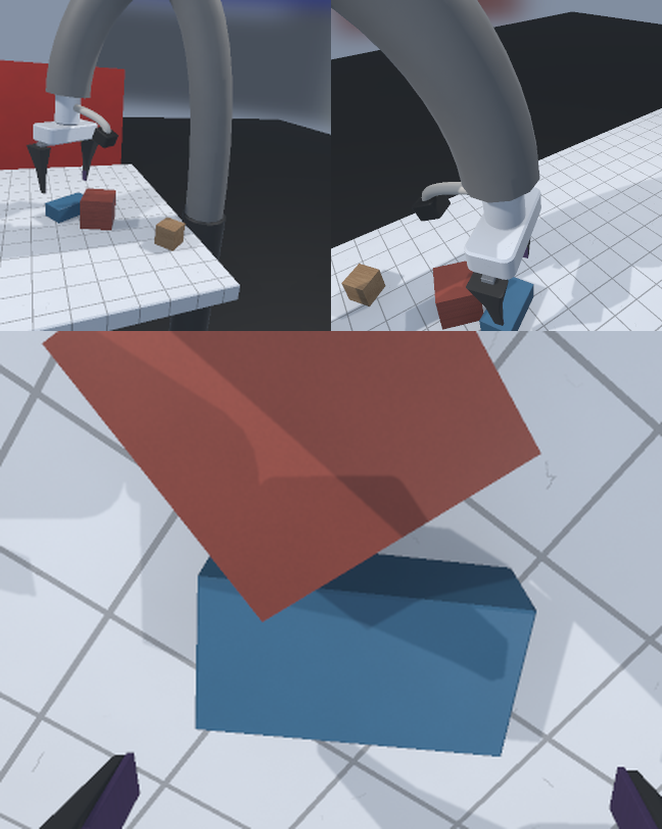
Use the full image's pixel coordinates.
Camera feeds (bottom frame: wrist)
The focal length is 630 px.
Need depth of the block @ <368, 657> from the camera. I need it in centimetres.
Around 15.6 centimetres.

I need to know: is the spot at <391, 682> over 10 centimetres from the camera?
yep

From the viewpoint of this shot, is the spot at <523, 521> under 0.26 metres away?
yep

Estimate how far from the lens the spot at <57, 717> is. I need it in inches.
I'd say 8.0 inches.

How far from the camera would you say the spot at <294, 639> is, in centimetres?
The depth is 15.5 centimetres.

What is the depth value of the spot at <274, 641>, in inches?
6.1 inches, roughly.

